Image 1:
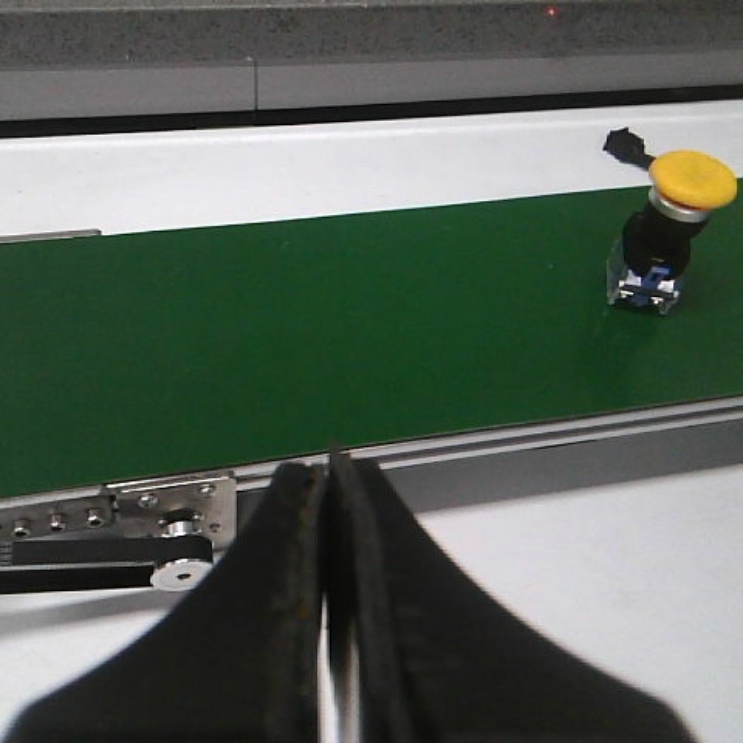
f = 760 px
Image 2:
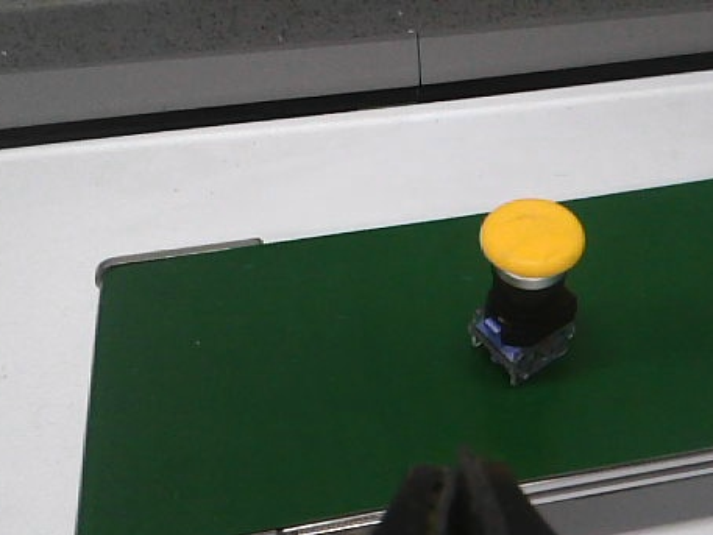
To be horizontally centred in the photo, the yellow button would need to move left.
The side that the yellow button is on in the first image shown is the right.
